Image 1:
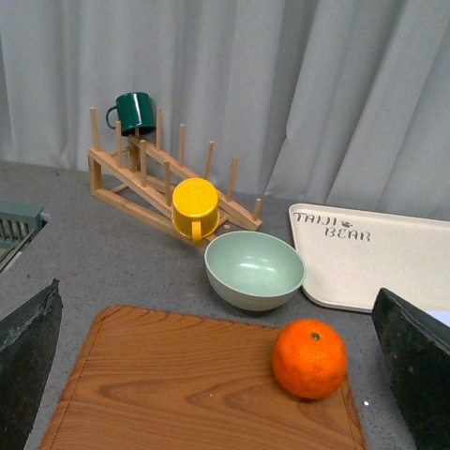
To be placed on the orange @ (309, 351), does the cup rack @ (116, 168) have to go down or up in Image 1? Down
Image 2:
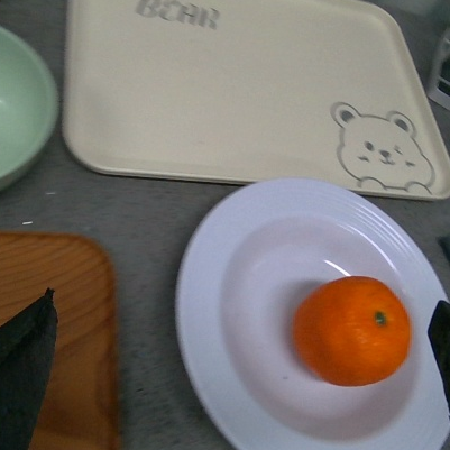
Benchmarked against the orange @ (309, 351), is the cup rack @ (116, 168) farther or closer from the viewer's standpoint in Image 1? Farther
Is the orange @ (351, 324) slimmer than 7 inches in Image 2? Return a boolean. True
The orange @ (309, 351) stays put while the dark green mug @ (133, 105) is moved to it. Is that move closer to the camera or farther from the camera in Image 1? Closer
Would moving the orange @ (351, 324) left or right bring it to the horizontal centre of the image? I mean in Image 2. Left
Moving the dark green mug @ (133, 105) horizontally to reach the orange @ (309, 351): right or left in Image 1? Right
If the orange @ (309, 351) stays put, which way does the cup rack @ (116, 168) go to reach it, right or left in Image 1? Right
